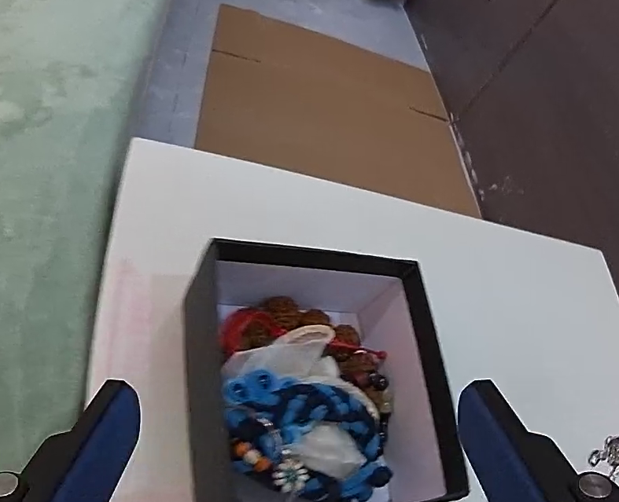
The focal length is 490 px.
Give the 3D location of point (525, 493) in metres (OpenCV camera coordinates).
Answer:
(0.040, 0.044, 0.075)

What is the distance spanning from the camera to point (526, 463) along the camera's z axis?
0.256 ft

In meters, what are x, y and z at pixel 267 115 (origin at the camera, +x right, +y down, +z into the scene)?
(-0.088, -0.292, 1.008)

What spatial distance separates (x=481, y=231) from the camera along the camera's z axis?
1.186ft

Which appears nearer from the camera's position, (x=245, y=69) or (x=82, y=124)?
(x=82, y=124)

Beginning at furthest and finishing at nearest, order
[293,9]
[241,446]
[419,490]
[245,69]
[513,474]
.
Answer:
[293,9]
[245,69]
[419,490]
[241,446]
[513,474]

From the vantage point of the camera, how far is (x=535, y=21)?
995 millimetres

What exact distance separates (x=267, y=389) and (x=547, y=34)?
111.2 centimetres

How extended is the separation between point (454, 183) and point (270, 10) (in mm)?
709

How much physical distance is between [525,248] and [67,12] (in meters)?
0.418

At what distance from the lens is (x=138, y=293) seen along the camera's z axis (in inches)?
8.81

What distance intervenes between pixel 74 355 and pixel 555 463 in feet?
0.649

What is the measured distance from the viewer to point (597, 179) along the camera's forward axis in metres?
0.806

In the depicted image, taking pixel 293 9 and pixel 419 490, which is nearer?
pixel 419 490

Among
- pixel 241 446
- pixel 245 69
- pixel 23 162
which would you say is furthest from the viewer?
pixel 245 69

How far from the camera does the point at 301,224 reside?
290 millimetres

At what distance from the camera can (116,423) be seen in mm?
95

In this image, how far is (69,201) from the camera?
239 millimetres

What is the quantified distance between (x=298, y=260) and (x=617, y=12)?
981 millimetres

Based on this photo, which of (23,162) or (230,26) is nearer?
(23,162)

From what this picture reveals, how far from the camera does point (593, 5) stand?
0.821 meters

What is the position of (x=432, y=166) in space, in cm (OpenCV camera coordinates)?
(30.1, -20.6, 114.0)

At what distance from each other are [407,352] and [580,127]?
0.863m
